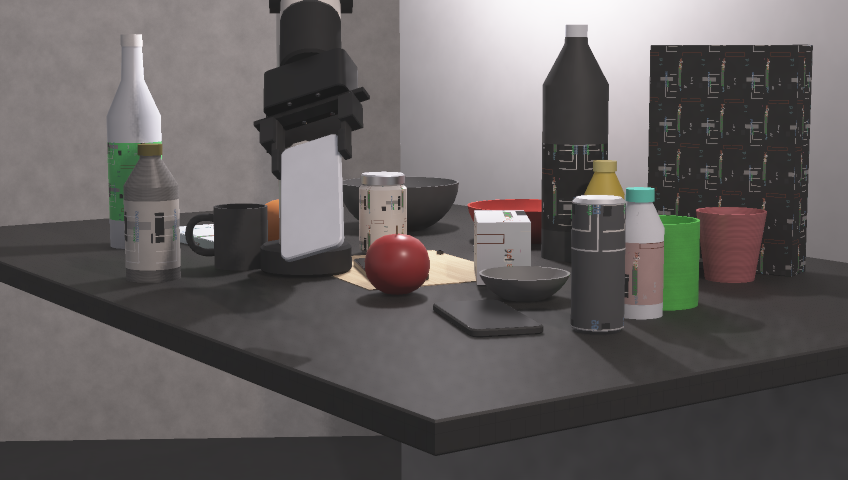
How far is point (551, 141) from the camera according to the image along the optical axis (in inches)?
74.10

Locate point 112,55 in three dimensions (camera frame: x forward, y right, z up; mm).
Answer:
(4005, -874, 518)

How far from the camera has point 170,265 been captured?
173.7 cm

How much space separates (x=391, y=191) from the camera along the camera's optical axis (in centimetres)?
192.8

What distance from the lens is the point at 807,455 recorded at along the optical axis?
1956 millimetres

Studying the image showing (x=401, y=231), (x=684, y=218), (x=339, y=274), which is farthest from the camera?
(x=401, y=231)

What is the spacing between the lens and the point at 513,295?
158.1 centimetres

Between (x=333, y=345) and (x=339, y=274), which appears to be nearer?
(x=333, y=345)

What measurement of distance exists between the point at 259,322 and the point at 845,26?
0.88m

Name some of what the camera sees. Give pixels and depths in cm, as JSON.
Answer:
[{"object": "phone", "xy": [311, 199], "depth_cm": 145.9}, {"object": "mug", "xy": [233, 235], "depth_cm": 181.6}]

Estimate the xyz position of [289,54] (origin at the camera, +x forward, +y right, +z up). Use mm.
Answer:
(1541, -145, 200)

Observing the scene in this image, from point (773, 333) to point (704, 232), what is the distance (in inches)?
12.82

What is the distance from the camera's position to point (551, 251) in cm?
190.0

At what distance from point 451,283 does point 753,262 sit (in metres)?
0.36

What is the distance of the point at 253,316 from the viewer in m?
1.51

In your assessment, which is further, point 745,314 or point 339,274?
point 339,274

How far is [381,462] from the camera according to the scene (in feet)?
12.85

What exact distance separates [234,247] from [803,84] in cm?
73.7
